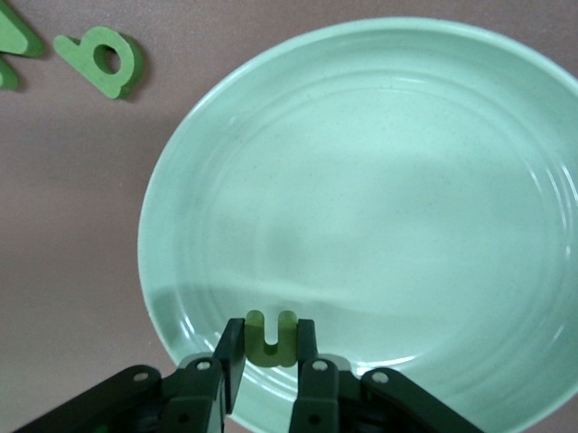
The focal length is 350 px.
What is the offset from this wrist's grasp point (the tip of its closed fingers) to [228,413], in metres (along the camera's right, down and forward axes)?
(-0.013, 0.009, -0.036)

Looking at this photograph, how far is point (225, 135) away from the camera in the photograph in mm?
137

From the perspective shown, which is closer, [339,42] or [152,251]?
[339,42]

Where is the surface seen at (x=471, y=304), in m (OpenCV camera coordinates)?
(0.084, 0.039, 0.162)

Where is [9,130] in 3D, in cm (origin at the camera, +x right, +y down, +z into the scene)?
(-13.3, -4.2, 16.3)

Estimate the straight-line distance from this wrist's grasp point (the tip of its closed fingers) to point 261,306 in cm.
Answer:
2.2

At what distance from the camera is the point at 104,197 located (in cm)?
17.0

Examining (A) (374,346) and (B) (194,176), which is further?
(A) (374,346)

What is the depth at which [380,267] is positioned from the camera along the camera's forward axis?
6.32 inches

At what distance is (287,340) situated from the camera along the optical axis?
147 mm

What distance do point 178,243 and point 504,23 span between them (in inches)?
6.11

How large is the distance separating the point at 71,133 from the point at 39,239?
2.45 inches

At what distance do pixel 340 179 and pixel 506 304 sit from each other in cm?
9.6

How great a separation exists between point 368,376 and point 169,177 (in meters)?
0.10

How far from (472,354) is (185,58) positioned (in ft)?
0.62

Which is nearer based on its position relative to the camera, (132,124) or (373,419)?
(373,419)

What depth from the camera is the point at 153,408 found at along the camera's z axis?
0.11m

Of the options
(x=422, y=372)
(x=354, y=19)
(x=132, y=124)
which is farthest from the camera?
(x=422, y=372)

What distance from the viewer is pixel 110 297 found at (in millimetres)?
189

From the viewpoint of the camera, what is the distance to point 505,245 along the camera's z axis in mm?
151

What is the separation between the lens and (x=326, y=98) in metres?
0.14

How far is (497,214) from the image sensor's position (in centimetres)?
14.7

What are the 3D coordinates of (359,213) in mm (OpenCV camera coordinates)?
(30, -3, 153)

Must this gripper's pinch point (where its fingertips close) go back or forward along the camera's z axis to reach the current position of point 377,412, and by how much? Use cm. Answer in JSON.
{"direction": "back", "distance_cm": 6.1}

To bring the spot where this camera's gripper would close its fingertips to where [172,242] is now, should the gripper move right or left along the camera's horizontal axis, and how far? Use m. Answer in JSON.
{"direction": "left", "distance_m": 0.042}

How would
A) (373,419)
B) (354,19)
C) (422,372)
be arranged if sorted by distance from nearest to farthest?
(373,419) → (354,19) → (422,372)

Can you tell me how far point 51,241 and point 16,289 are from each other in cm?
4.2
